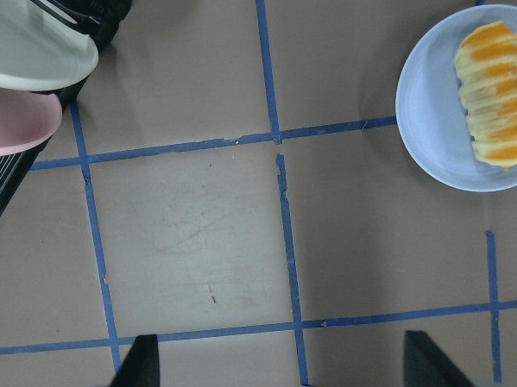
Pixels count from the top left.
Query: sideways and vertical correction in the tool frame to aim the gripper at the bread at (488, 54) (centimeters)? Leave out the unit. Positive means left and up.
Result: -23.4, 17.6
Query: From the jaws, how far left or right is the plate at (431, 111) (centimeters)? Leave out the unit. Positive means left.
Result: -19.7
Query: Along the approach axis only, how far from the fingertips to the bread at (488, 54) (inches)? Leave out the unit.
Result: 10.7
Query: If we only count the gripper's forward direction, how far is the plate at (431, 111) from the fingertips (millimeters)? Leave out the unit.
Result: 316
